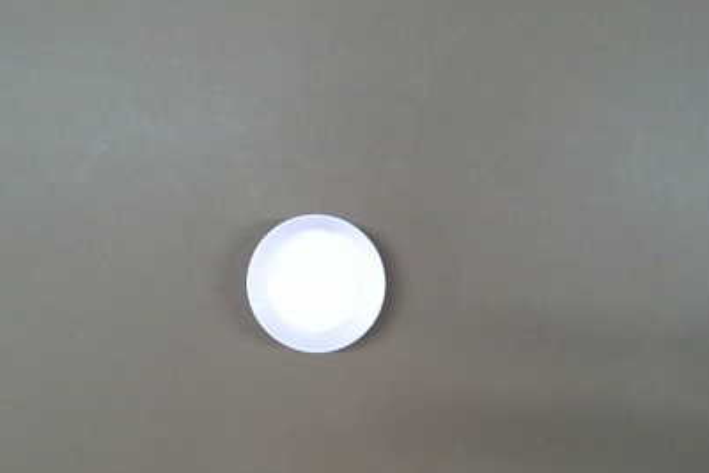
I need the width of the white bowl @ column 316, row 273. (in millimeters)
about 122mm
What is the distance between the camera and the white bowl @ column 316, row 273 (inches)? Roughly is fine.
about 25in
